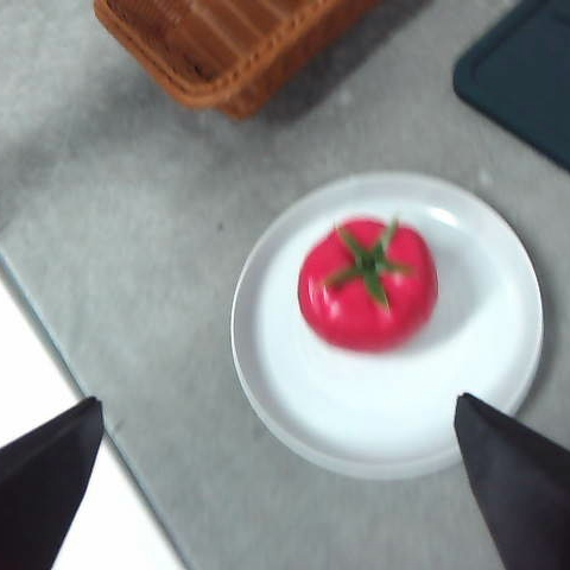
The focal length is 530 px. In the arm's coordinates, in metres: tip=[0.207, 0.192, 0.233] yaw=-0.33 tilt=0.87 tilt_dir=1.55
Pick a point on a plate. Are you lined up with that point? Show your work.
Plate: at (368, 416)
Spot straight below the gripper: (404, 490)
Error right in the picture ≈ -0.017 m
Error up in the picture ≈ 0.041 m
Picture right, in the arm's axes = (cos(yaw), sin(yaw)) = (cos(-0.33), sin(-0.33)) = (0.946, -0.324)
Picture up, in the arm's axes = (-sin(yaw), cos(yaw)) = (0.324, 0.946)
Move = error right * picture right + error up * picture up = -0.017 * (0.946, -0.324) + 0.041 * (0.324, 0.946) = (-0.003, 0.044) m
New position = tip + move = (0.207, 0.192) + (-0.003, 0.044) = (0.204, 0.236) m
Length of the move = sqrt((-0.003)^2 + 0.044^2) = 0.044 m
Lined up (within 0.02 m)? 0.044 >= 0.02, so no
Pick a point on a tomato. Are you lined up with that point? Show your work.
Tomato: at (368, 282)
Spot straight below the gripper: (404, 490)
Error right in the picture ≈ -0.003 m
Error up in the picture ≈ 0.104 m
Picture right, in the arm's axes = (cos(yaw), sin(yaw)) = (cos(-0.33), sin(-0.33)) = (0.946, -0.324)
Picture up, in the arm's axes = (-sin(yaw), cos(yaw)) = (0.324, 0.946)
Move = error right * picture right + error up * picture up = -0.003 * (0.946, -0.324) + 0.104 * (0.324, 0.946) = (0.031, 0.099) m
New position = tip + move = (0.207, 0.192) + (0.031, 0.099) = (0.238, 0.291) m
Length of the move = sqrt(0.031^2 + 0.099^2) = 0.104 m
Lined up (within 0.02 m)? 0.104 >= 0.02, so no
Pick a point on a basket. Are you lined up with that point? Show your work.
Basket: at (223, 54)
Spot straight below the gripper: (404, 490)
Error right in the picture ≈ -0.118 m
Error up in the picture ≈ 0.350 m
Picture right, in the arm's axes = (cos(yaw), sin(yaw)) = (cos(-0.33), sin(-0.33)) = (0.946, -0.324)
Picture up, in the arm's axes = (-sin(yaw), cos(yaw)) = (0.324, 0.946)
Move = error right * picture right + error up * picture up = -0.118 * (0.946, -0.324) + 0.350 * (0.324, 0.946) = (0.002, 0.369) m
New position = tip + move = (0.207, 0.192) + (0.002, 0.369) = (0.209, 0.561) m
Length of the move = sqrt(0.002^2 + 0.369^2) = 0.369 m
Lined up (within 0.02 m)? 0.369 >= 0.02, so no
